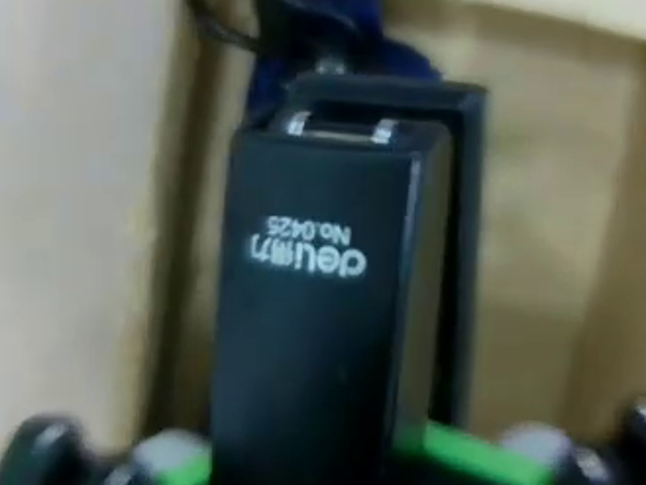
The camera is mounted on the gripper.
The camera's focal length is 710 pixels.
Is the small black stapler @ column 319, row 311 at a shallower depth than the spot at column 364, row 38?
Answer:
Yes.
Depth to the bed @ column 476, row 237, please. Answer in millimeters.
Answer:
There isn't a bed in this view.
